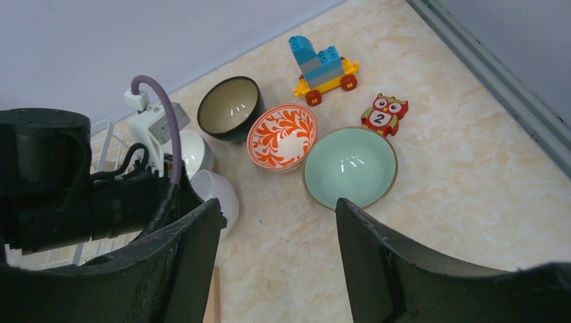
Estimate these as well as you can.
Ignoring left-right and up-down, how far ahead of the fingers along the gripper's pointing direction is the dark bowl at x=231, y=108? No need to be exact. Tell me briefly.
Around 35 cm forward.
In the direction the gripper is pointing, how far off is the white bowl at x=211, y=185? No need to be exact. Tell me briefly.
17 cm along the approach axis.
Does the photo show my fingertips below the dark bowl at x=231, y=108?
Yes.
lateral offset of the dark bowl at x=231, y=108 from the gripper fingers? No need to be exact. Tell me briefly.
10 cm to the left, roughly.
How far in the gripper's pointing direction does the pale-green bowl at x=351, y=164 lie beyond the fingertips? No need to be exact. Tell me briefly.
I'd say 18 cm.
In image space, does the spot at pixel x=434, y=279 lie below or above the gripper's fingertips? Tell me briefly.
In the image, the spot at pixel x=434, y=279 is below the gripper's fingertips.
